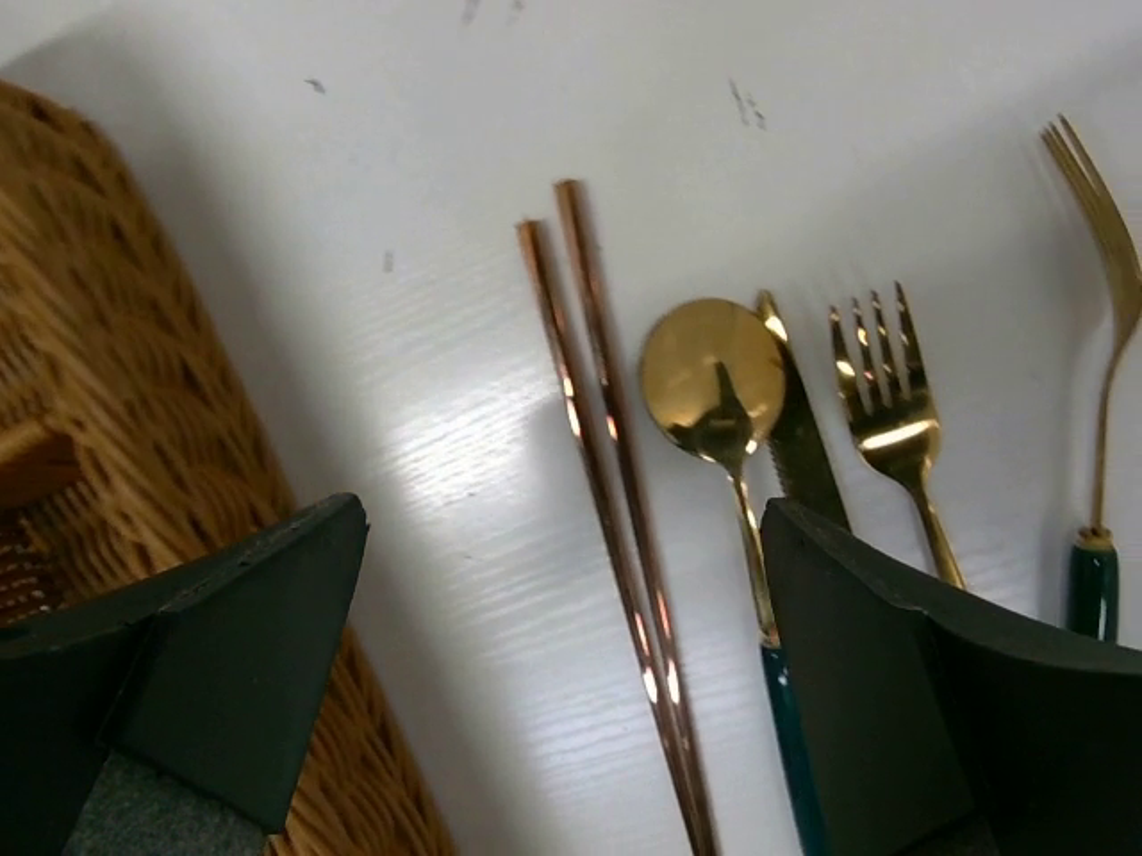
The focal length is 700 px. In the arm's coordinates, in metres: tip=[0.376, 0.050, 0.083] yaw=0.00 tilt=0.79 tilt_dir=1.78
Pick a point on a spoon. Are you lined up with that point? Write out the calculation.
Spoon: pixel (711, 373)
Where the gripper would land if lowered straight down: (614, 464)
Offset right in the picture ≈ 0.029 m
Offset up in the picture ≈ 0.027 m
Picture right, in the arm's axes = (cos(yaw), sin(yaw)) = (cos(0.00), sin(0.00)) = (1.000, 0.000)
Picture up, in the arm's axes = (-sin(yaw), cos(yaw)) = (0.000, 1.000)
Move = offset right · picture right + offset up · picture up = 0.029 · (1.000, 0.000) + 0.027 · (0.000, 1.000) = (0.029, 0.027) m
New position = tip + move = (0.376, 0.050) + (0.029, 0.027) = (0.405, 0.077) m
Length of the move = √(0.029² + 0.027²) = 0.040 m
Lined up (within 0.02 m)? 0.040 ≥ 0.02, so no
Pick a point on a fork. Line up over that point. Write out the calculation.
Fork: pixel (894, 428)
Where the gripper would land if lowered straight down: (614, 464)
Offset right in the picture ≈ 0.080 m
Offset up in the picture ≈ 0.012 m
Picture right, in the arm's axes = (cos(yaw), sin(yaw)) = (cos(0.00), sin(0.00)) = (1.000, 0.000)
Picture up, in the arm's axes = (-sin(yaw), cos(yaw)) = (0.000, 1.000)
Move = offset right · picture right + offset up · picture up = 0.080 · (1.000, 0.000) + 0.012 · (0.000, 1.000) = (0.080, 0.012) m
New position = tip + move = (0.376, 0.050) + (0.080, 0.012) = (0.456, 0.062) m
Length of the move = √(0.080² + 0.012²) = 0.081 m
Already lined up (within 0.02 m)? 0.081 ≥ 0.02, so no
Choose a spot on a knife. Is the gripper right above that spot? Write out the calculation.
Knife: pixel (798, 453)
Where the gripper would land if lowered straight down: (614, 464)
Offset right in the picture ≈ 0.054 m
Offset up in the picture ≈ 0.004 m
Picture right, in the arm's axes = (cos(yaw), sin(yaw)) = (cos(0.00), sin(0.00)) = (1.000, 0.000)
Picture up, in the arm's axes = (-sin(yaw), cos(yaw)) = (0.000, 1.000)
Move = offset right · picture right + offset up · picture up = 0.054 · (1.000, 0.000) + 0.004 · (0.000, 1.000) = (0.054, 0.004) m
New position = tip + move = (0.376, 0.050) + (0.054, 0.004) = (0.430, 0.054) m
Length of the move = √(0.054² + 0.004²) = 0.054 m
Lined up (within 0.02 m)? 0.054 ≥ 0.02, so no
